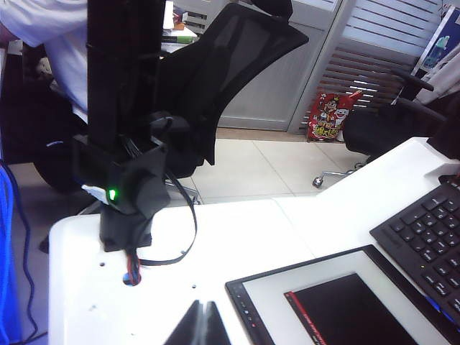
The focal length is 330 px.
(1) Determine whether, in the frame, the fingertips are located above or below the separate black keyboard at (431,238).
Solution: below
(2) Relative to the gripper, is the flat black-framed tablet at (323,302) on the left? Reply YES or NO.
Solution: NO
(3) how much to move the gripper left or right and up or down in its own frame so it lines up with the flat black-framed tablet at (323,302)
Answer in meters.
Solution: 0.107 right / 0.228 down
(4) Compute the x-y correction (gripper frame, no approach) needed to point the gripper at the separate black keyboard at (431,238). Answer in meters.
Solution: 0.272 right / 0.213 down
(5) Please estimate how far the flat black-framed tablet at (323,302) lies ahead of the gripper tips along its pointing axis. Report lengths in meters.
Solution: 0.190
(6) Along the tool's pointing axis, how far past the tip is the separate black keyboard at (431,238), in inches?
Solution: 11.2
